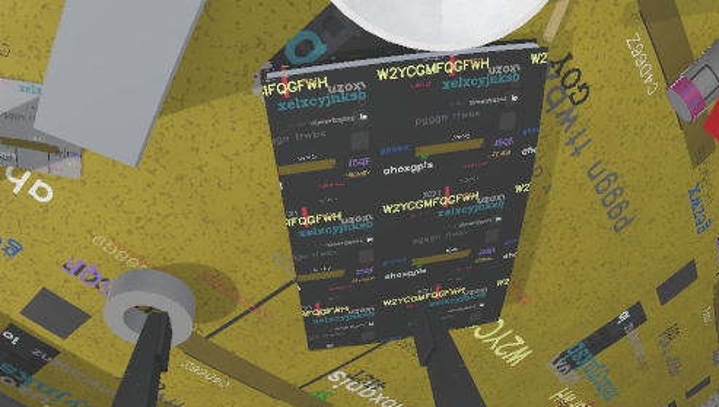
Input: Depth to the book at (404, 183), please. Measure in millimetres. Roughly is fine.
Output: It's about 252 mm away.
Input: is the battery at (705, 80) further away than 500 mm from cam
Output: no
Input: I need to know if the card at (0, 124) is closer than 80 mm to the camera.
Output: no
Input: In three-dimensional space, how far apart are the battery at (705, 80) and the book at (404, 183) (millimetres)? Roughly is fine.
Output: Around 192 mm.
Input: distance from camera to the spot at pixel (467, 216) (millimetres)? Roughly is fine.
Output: The spot at pixel (467, 216) sits about 274 mm away.
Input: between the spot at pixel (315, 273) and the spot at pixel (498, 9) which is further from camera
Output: The spot at pixel (315, 273) is the more distant one.
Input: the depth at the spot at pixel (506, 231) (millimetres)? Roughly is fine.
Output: Depth: 286 mm.
